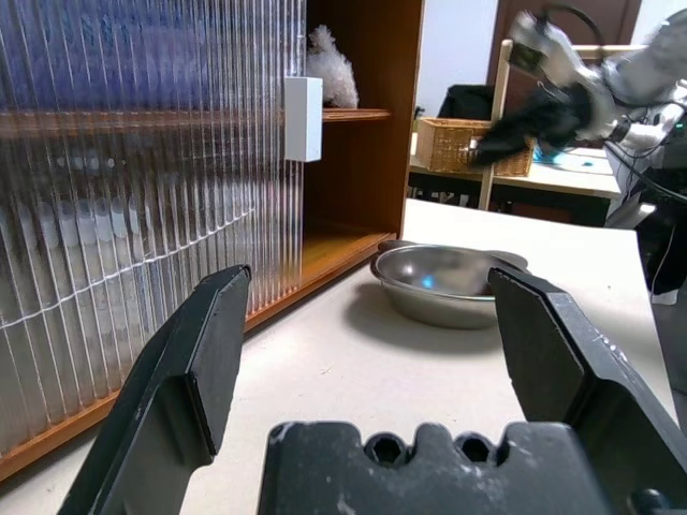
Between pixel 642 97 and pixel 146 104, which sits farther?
pixel 642 97

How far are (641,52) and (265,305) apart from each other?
42.0 centimetres

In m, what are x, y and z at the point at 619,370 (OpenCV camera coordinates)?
(0.046, 0.019, 0.068)

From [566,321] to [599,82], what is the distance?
16.91 inches

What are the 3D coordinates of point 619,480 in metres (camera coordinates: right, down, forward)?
(0.045, 0.036, 0.067)

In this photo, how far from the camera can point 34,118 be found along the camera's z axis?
181mm

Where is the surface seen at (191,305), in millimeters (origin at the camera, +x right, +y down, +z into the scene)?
(-30, 9, 82)

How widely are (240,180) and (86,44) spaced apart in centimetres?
11.7

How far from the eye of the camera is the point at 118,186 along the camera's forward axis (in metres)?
0.219

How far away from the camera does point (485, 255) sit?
1.389ft

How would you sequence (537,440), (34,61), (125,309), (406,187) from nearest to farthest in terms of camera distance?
(537,440) → (34,61) → (125,309) → (406,187)

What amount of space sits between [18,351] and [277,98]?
0.713 ft

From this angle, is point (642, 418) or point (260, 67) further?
point (260, 67)

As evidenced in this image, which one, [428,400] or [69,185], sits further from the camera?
[428,400]

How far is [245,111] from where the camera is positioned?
0.910ft

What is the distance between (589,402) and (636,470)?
11mm

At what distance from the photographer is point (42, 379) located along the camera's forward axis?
0.206 meters

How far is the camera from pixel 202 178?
10.27 inches

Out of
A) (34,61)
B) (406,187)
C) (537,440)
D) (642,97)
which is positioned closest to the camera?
(537,440)

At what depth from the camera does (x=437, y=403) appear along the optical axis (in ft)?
0.880

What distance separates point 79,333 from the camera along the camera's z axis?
8.56 inches

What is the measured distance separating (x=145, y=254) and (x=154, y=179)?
0.141 feet

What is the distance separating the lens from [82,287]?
8.36 inches
